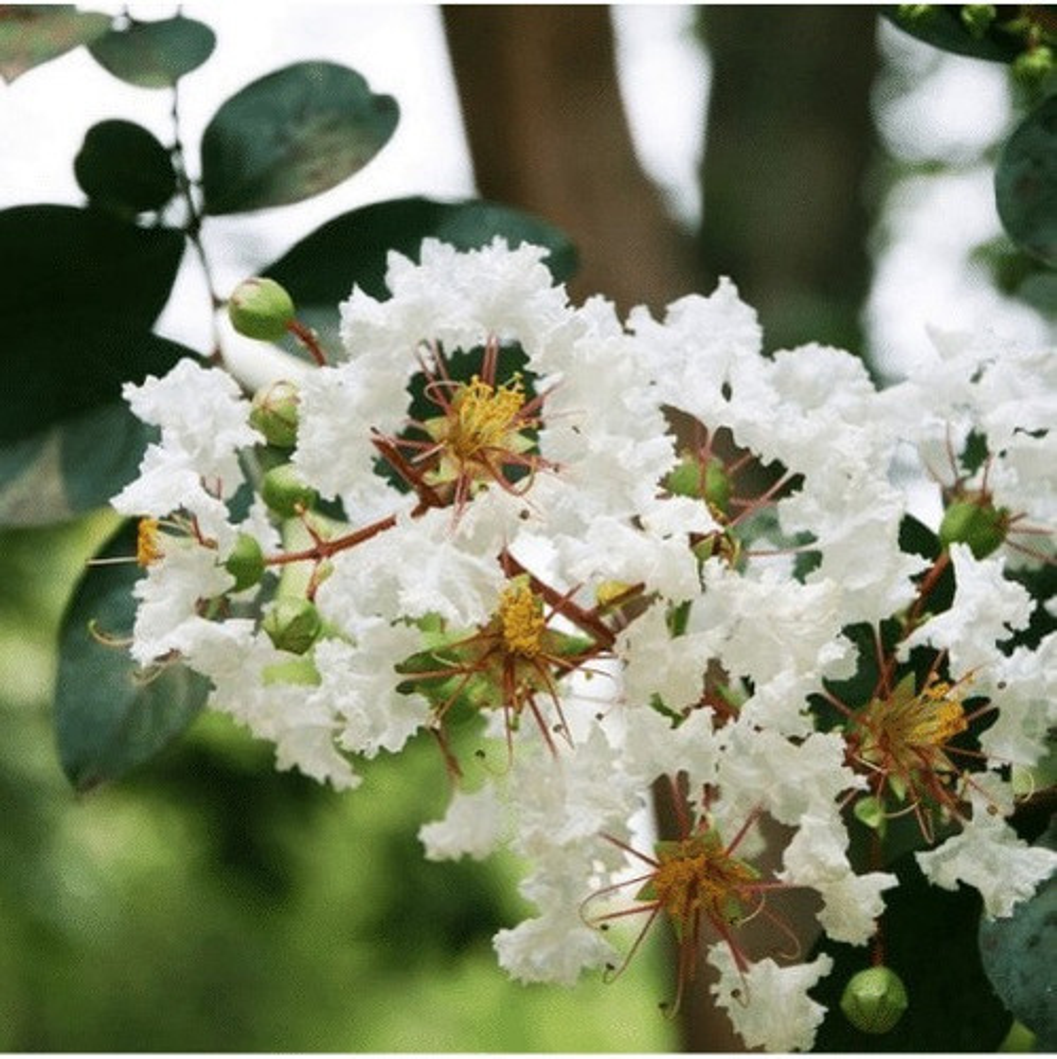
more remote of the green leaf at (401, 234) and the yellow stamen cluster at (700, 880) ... green leaf
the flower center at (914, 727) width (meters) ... 0.014
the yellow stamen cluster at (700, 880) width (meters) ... 0.012
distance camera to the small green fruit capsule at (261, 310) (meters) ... 0.356
